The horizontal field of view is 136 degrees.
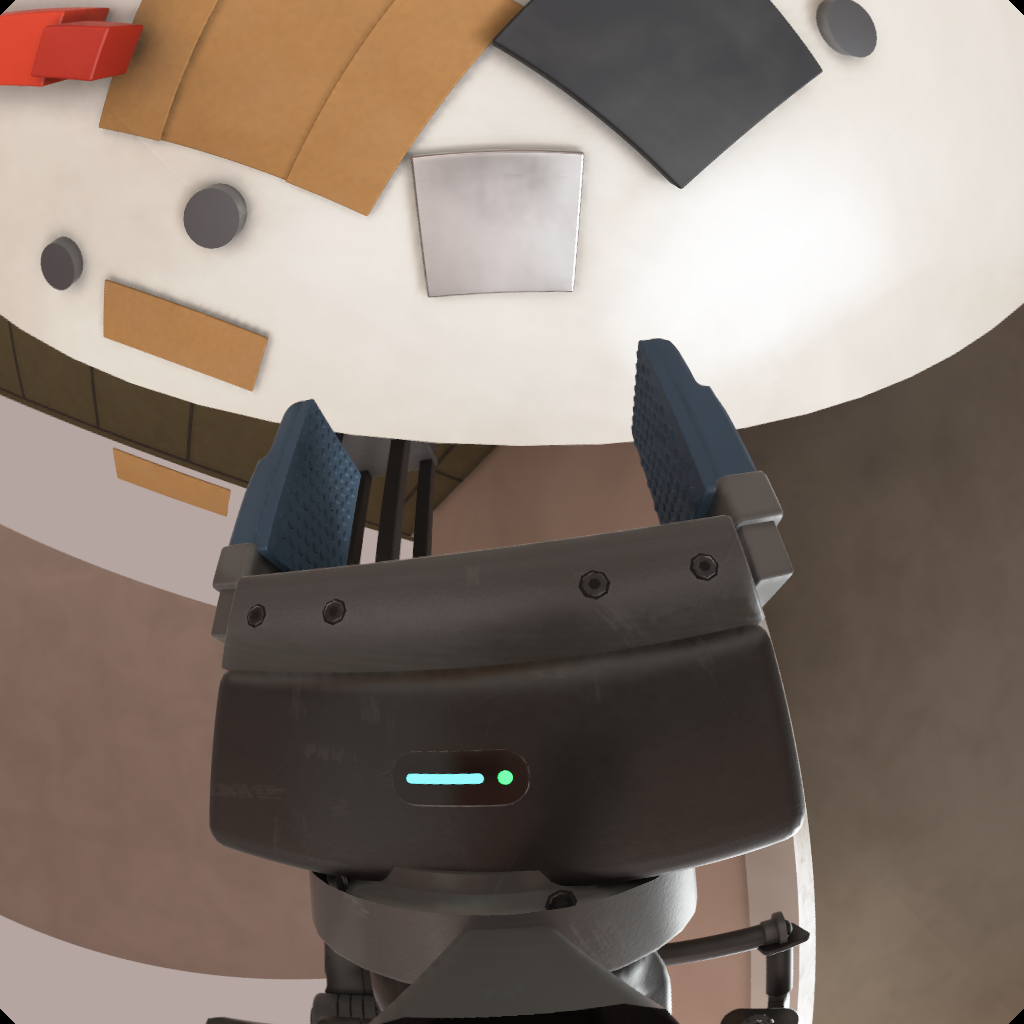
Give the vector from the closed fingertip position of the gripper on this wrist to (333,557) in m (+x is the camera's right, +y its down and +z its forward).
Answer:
(-0.043, 0.044, -0.009)

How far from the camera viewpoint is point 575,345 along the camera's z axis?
312 mm

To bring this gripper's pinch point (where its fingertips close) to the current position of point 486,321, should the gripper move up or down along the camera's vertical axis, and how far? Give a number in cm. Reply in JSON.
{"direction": "up", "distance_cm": 10.7}

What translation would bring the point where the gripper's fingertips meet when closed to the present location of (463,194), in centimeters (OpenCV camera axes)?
(-1.9, -15.6, 7.6)

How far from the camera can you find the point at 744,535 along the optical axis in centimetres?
7.2

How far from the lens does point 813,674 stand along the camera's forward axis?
33.40 inches

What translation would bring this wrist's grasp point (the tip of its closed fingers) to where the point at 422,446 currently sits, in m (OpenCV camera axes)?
(-0.158, -0.092, 0.661)

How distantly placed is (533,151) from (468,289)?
0.338ft

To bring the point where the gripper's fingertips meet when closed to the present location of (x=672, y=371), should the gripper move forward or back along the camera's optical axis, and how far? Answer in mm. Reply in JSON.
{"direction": "back", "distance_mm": 30}

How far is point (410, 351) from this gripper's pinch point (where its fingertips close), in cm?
21.1

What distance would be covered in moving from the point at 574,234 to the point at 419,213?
9.7cm

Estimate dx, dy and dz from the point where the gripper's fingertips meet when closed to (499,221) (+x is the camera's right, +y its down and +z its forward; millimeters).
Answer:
(2, -146, 93)

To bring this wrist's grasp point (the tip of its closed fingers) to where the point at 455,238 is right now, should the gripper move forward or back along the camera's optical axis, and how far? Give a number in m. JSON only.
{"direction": "forward", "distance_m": 0.100}

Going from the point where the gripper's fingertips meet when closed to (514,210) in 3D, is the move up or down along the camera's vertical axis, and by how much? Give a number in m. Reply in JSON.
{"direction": "up", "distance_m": 0.151}

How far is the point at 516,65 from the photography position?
5.60 inches

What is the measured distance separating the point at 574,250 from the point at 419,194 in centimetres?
10.4

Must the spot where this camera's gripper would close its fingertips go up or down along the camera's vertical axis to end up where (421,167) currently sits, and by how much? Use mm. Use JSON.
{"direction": "up", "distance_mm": 166}

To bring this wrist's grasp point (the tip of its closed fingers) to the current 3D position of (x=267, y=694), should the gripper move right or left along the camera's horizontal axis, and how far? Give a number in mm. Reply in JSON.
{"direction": "left", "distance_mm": 31}

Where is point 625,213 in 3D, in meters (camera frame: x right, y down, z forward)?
(0.073, -0.191, 0.223)

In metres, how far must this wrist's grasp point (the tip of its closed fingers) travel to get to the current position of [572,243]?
0.183
